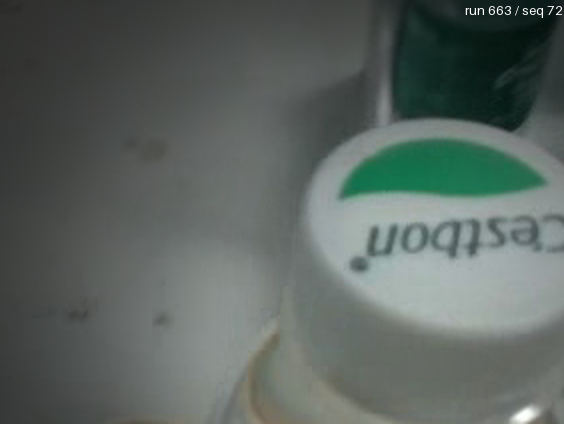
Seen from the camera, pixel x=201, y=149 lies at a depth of 558 mm.
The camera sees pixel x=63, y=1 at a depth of 620 mm.
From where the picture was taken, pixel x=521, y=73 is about 487 mm away.
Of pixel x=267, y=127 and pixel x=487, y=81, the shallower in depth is pixel x=487, y=81.
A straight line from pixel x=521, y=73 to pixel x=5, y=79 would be 246 mm long.
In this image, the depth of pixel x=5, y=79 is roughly 584 mm.
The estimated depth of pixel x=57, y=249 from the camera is 518 mm.
